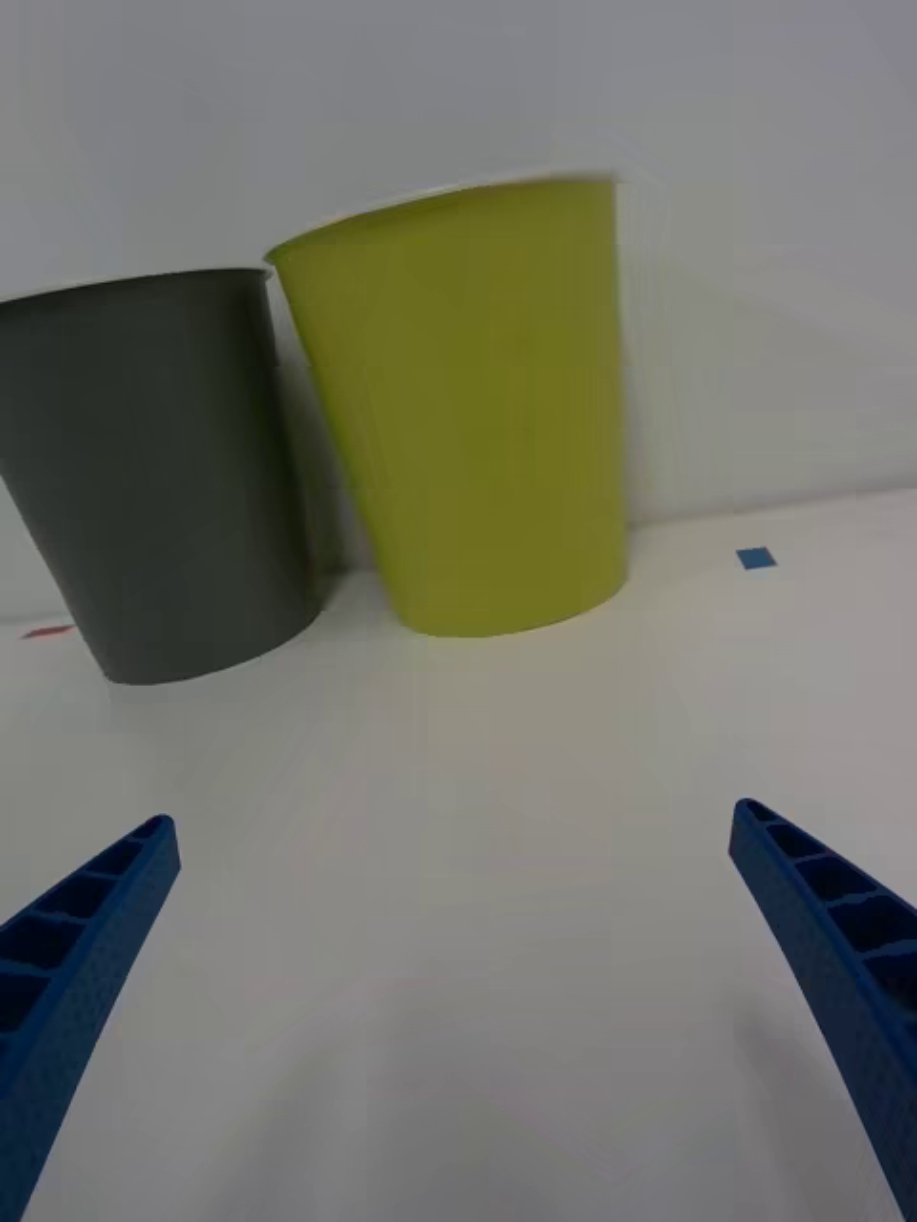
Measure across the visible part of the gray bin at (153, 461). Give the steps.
True span ≈ 23.0 cm
Edge pixels: (117, 281), (182, 678)
Span in the image = √((182 - 117)² + (678 - 281)²) = 402 px
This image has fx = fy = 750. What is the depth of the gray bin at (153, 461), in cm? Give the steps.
Distance = focal length × true span / span in the image = 750 × 23.0 / 402 = 42.9 cm
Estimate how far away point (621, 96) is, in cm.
46.8
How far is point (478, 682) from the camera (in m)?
0.39
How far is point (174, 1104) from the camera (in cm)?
19.3
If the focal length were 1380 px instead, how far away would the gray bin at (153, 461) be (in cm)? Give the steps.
Distance = focal length × true span / span in the image = 1380 × 23.0 / 402 = 79.0 cm
